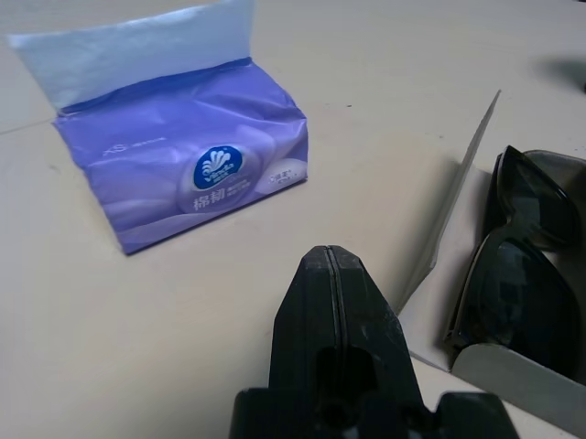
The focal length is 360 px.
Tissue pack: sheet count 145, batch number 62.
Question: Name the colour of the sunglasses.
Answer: Black

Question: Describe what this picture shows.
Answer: A dark gripper points at a pale surface with a purple and white pack of tissues on the left and black sunglasses in an open case on the right.

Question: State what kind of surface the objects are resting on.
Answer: A pale, smooth tabletop

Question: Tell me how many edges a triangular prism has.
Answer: A triangular prism has nine edges.

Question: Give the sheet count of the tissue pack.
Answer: The tissue pack has a sheet count of 145 sheets.

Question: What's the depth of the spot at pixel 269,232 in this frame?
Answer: Maybe 20.1 centimetres.

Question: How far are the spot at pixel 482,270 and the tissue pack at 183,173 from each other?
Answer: Looks like 14.2 centimetres.

